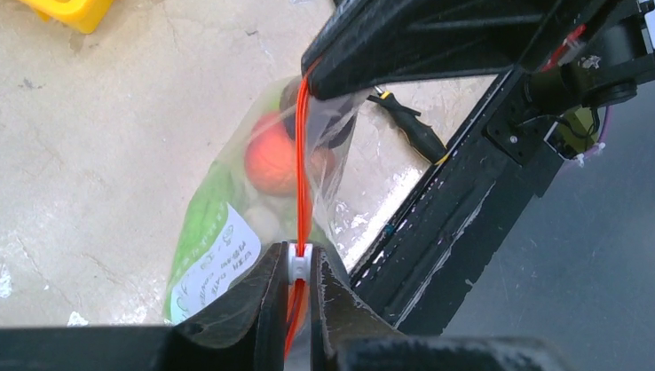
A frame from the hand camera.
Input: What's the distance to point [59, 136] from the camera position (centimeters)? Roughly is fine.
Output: 37 centimeters
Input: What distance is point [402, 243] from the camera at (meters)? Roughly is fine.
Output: 0.44 meters
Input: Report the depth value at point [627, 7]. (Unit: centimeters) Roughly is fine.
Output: 13 centimeters
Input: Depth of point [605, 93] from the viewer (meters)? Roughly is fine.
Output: 0.39 meters
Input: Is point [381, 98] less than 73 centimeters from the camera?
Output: yes
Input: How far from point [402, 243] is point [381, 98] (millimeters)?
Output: 167 millimeters
